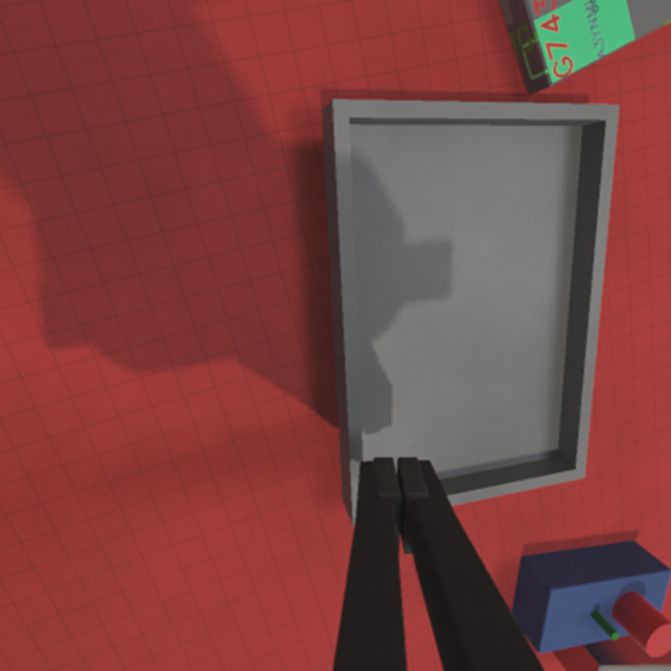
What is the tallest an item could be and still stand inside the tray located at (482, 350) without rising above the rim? ~1.2 centimeters
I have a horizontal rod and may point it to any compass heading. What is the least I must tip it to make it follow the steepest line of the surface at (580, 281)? ~90°
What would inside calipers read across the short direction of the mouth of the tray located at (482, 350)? ~9.6 centimeters
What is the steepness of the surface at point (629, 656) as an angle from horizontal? ~90°
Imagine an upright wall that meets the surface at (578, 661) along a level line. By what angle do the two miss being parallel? ~0°
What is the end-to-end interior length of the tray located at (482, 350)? ~14.2 centimeters
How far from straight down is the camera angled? ~19°
